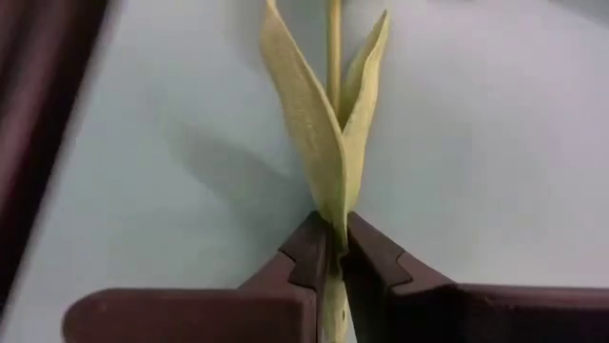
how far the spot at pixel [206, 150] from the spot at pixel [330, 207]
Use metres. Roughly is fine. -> It's about 0.05m.
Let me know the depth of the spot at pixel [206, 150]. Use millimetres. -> It's about 105mm away.
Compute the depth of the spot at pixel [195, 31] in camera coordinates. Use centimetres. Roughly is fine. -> I'd say 10cm.
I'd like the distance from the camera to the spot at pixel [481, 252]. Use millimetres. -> The camera is 116mm from the spot at pixel [481, 252].
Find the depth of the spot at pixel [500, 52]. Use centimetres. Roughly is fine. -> 11cm, roughly.
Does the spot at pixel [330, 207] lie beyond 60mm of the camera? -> yep
